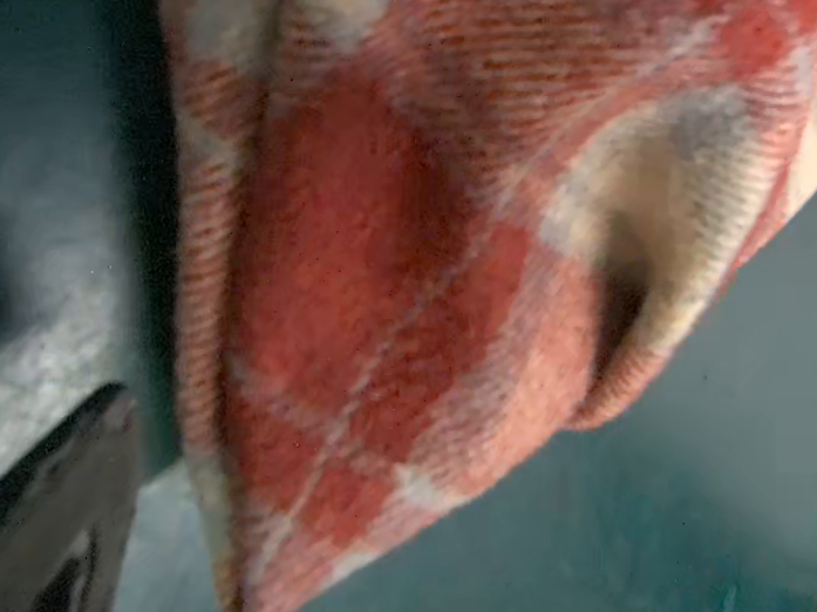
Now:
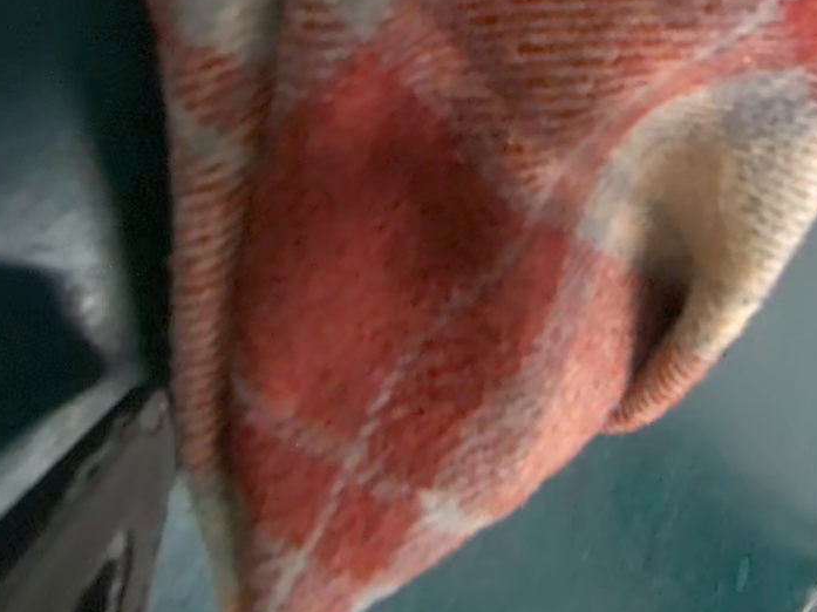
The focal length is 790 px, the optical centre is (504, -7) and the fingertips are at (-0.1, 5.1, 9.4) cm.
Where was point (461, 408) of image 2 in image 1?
[433, 391]
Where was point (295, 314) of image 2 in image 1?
[285, 299]
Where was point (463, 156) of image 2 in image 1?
[434, 160]
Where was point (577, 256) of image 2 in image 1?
[539, 254]
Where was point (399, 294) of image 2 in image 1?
[378, 286]
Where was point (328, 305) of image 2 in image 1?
[315, 292]
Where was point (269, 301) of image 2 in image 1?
[261, 286]
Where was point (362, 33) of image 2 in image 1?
[344, 49]
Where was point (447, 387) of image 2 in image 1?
[420, 372]
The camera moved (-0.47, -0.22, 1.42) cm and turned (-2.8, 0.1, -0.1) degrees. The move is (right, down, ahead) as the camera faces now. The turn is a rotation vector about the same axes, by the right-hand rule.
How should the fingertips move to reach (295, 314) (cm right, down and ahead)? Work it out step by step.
Match in image 1: (285, 299)
Lens distortion: small
Corrected for the turn = (285, 299) rotated by (2.8, -0.1, 0.1) degrees = (287, 255)
Shift in y = 255 - 314 = -59 px
Pixels from centre = 255 - (-7) = 262 px
Depth = (focal length * move down - pixels from centre * move ahead) / shift = (790 * (-0.22) - 262 * 1.42) / (-59) = (-173.8 - 372.04) / (-59) = -545.84 / (-59) = 9.3 cm
Right of the camera: about -2.4 cm
Down from the camera: about 3.5 cm
Offset = (right, down, depth) - fingertips = (-2.4, 3.5, 9.3) - (-0.1, 5.1, 9.4) = (-2.3, -1.6, -0.1) cm
If I closed now, would that point be between the fingertips? maybe
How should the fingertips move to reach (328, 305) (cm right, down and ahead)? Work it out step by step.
Match in image 1: (315, 292)
Lens distortion: small
Corrected for the turn = (315, 292) rotated by (2.8, -0.1, 0.1) degrees = (316, 248)
Shift in y = 248 - 305 = -57 px
Pixels from centre = 248 - (-7) = 255 px
Depth = (focal length * move down - pixels from centre * move ahead) / shift = (790 * (-0.22) - 255 * 1.42) / (-57) = (-173.8 - 362.1) / (-57) = -535.9 / (-57) = 9.4 cm
Right of the camera: about -2.1 cm
Down from the camera: about 3.5 cm
Offset = (right, down, depth) - fingertips = (-2.1, 3.5, 9.4) - (-0.1, 5.1, 9.4) = (-2.0, -1.6, 0.0) cm
If I closed now, would that point be between the fingertips? maybe
